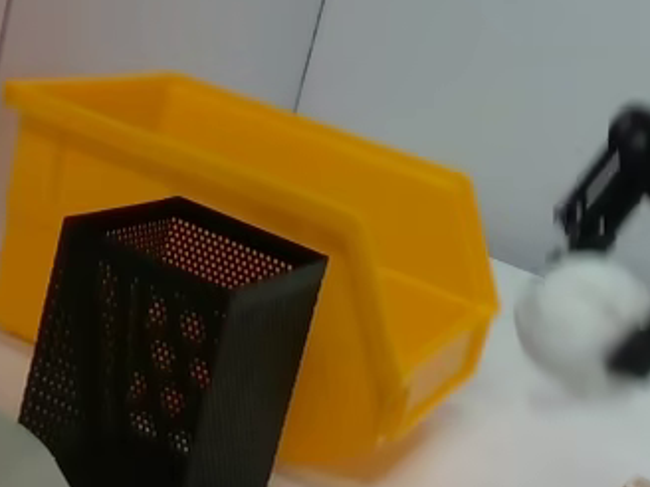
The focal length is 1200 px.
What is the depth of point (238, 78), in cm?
89.2
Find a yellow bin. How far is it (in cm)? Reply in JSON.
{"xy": [407, 309], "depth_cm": 61.1}
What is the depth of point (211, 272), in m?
0.47
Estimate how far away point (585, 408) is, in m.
0.68
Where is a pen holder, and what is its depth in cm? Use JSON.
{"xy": [177, 313], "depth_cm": 39.9}
